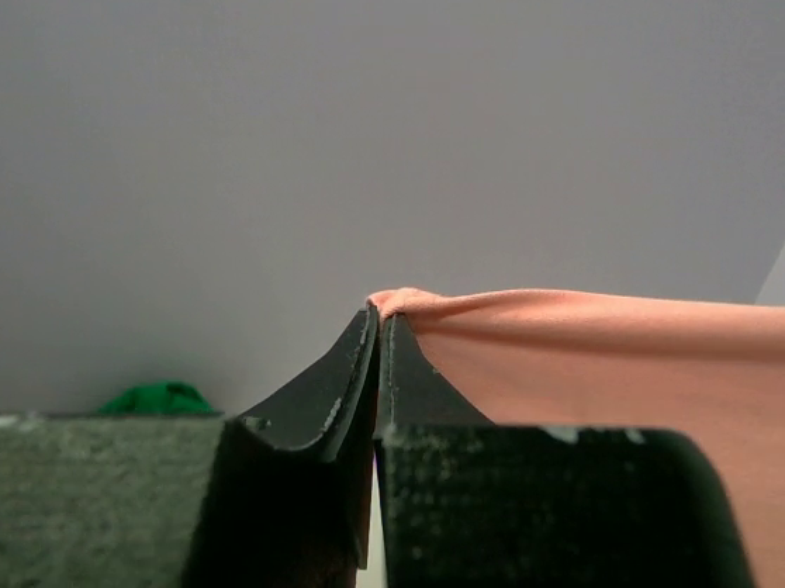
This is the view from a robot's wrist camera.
**Question:** Fingertips to the pink fabric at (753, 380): how far?
**Answer:** approximately 4.0 inches

